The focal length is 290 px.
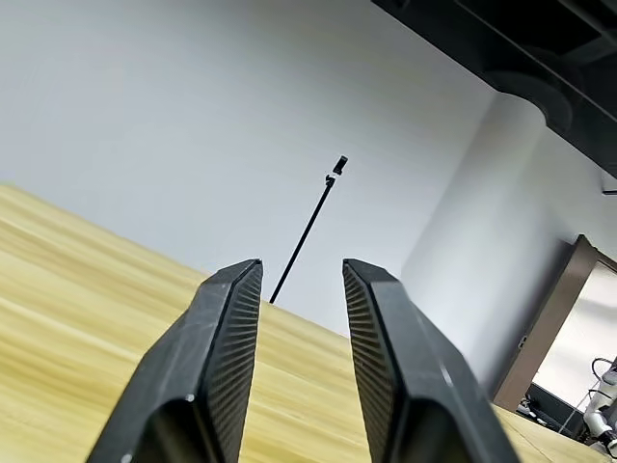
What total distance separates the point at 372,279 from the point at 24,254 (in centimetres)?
66.9

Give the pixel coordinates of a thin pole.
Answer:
(307, 231)

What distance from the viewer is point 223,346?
0.198 feet

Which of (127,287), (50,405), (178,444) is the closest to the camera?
(178,444)

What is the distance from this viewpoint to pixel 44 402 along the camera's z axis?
279 mm

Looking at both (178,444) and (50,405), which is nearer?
(178,444)

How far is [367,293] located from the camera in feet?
0.238

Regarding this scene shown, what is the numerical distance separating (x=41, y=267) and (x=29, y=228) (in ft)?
0.608

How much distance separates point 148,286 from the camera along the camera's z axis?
0.625 metres

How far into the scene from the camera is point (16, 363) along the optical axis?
303 millimetres

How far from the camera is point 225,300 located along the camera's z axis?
6.9cm

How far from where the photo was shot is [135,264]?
0.696 metres

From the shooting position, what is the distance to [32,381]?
11.55 inches

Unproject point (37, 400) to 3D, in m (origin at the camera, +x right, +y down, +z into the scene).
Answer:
(-0.259, 0.146, 0.276)

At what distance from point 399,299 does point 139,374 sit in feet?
0.188

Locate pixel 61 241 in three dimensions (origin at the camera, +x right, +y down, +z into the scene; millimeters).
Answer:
(-523, -15, 623)

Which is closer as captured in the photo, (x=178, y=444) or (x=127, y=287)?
(x=178, y=444)

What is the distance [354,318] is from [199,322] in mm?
41
